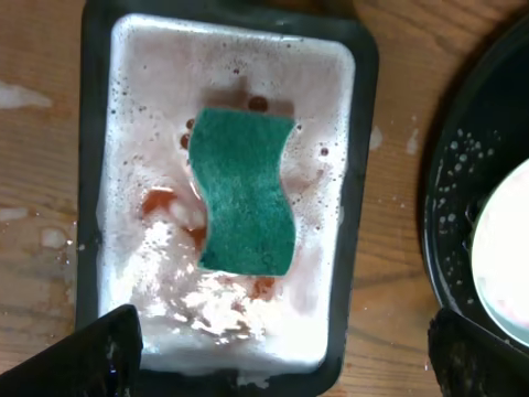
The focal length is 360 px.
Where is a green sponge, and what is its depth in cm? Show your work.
Pixel: (237, 139)
Edge pixels: (241, 111), (242, 273)
Size in pixels = √((242 - 241)² + (273 - 111)²) = 162 px
True size ≈ 11.2 cm
Distance from the camera = focal length × true size / size in pixels = 360 × 11.2 / 162 = 24.9 cm
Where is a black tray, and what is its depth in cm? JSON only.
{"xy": [96, 23], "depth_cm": 22.4}
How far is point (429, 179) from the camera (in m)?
0.290
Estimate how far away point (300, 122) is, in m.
0.268
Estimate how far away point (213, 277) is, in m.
0.272
